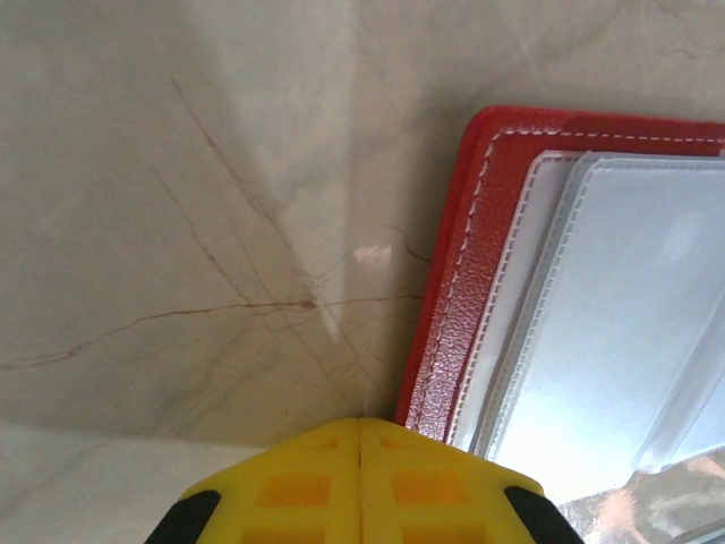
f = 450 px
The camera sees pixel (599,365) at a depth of 10.7 cm.
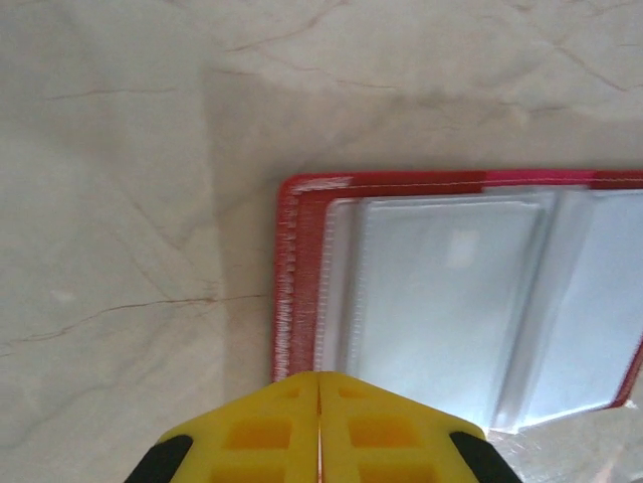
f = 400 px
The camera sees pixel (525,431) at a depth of 17.0 cm.
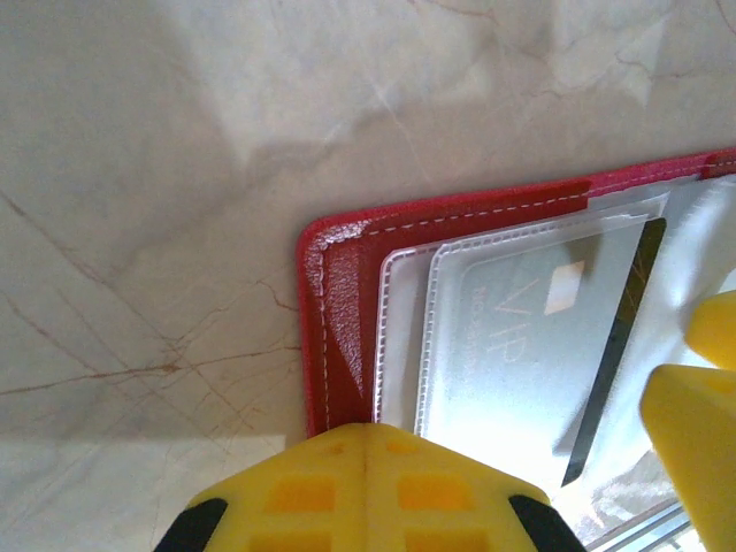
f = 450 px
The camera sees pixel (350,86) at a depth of 6.2 cm.
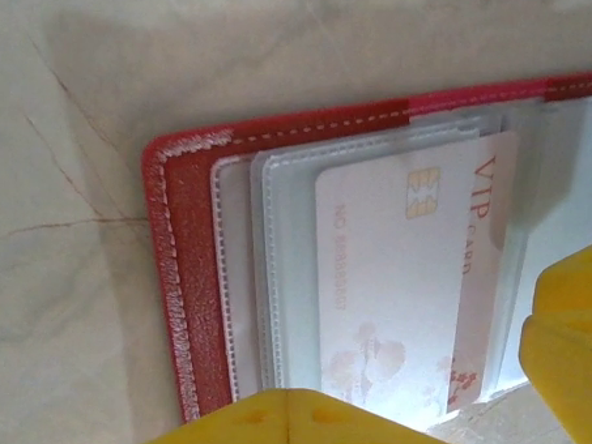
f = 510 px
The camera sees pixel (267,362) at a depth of 12.2 cm.
